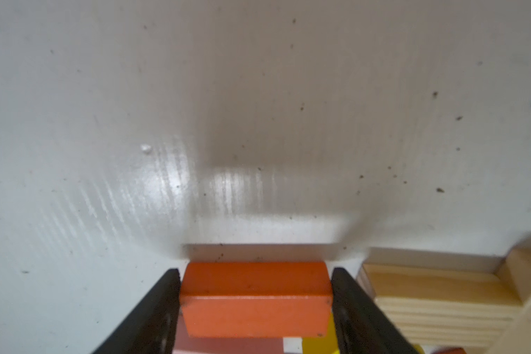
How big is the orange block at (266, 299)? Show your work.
True span ≈ 5.8 cm
Edges: (180, 300), (332, 299)
Span in the image = √((332 − 180)² + (300 − 299)²) = 152 px
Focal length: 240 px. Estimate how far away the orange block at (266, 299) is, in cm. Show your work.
Depth = focal length × true span ÷ span in the image = 240 × 5.8 ÷ 152 = 9.2 cm
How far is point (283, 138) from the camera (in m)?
0.08
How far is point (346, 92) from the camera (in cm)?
7.5
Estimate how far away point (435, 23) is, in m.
0.07
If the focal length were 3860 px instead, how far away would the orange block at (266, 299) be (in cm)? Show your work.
Depth = focal length × true span ÷ span in the image = 3860 × 5.8 ÷ 152 = 147.3 cm
